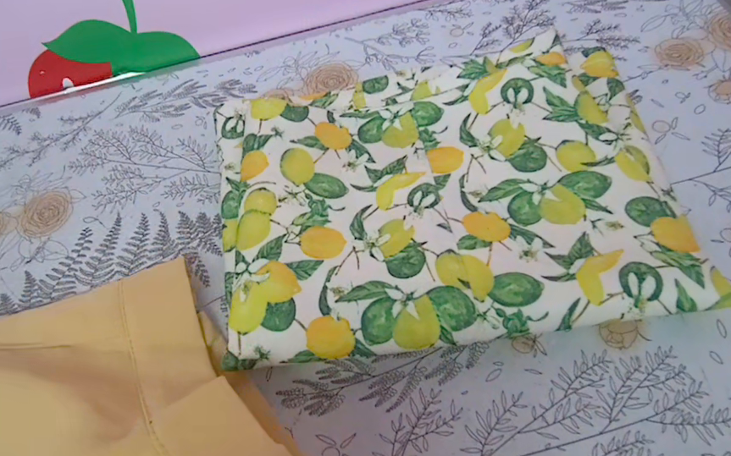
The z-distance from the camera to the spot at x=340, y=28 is 45.9 cm.
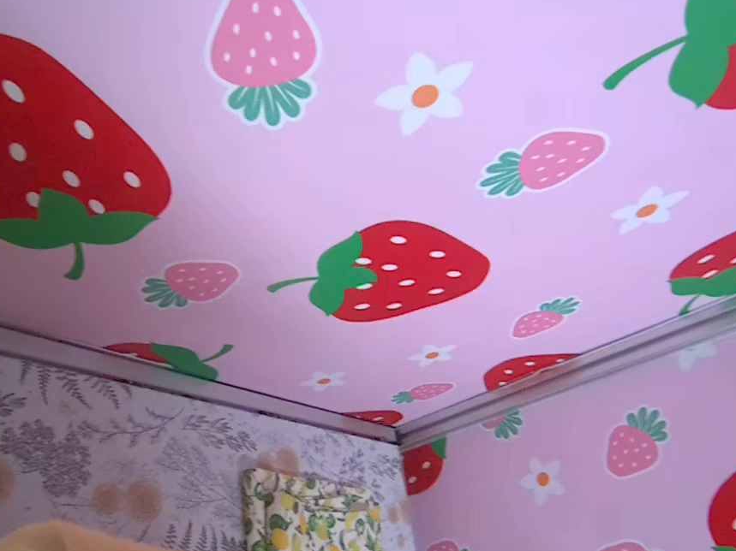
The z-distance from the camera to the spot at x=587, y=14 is 36.7 cm.
